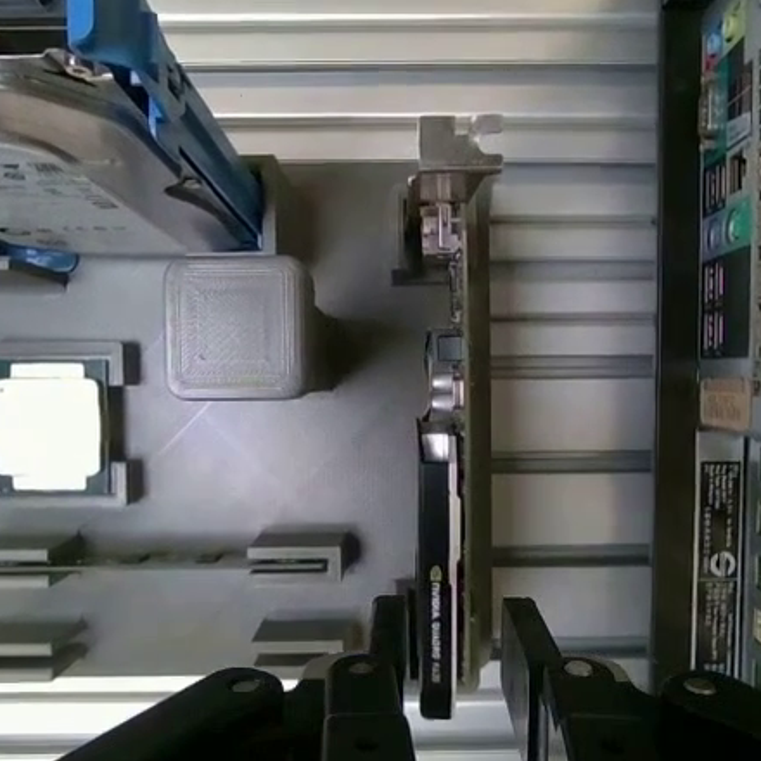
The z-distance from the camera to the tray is 10.9 inches.
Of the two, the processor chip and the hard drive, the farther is the processor chip.
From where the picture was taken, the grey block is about 5.4 inches away.
